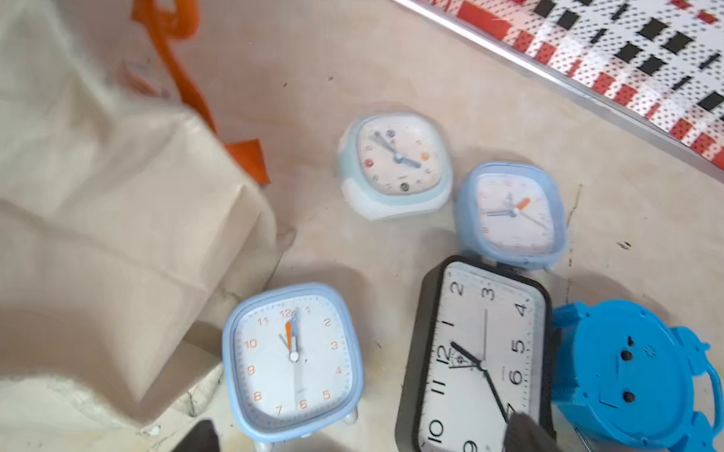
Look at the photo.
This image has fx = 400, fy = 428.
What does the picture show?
Several small clocks lie on a beige surface beside a cream fabric bag with an orange strap, a bright blue object and a checkered board edge.

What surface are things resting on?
They are on a smooth, light beige surface with a few dark marks.

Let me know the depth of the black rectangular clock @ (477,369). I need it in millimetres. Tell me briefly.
That's 311 mm.

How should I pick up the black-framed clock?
Grip it by the sides of its frame and avoid pressing on the clock face.

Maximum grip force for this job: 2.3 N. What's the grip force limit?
2.3 N

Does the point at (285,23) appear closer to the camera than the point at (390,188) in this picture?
No

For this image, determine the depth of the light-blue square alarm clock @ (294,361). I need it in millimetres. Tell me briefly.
It's 281 mm away.

